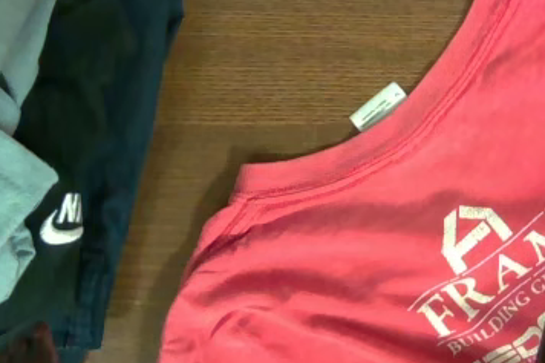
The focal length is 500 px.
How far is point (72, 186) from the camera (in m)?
0.241
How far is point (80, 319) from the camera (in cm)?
24.9
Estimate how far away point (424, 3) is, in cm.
28.6
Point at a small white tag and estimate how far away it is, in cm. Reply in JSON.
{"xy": [386, 100], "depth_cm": 28.4}
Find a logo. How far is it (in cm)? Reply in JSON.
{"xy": [57, 236], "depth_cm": 23.6}
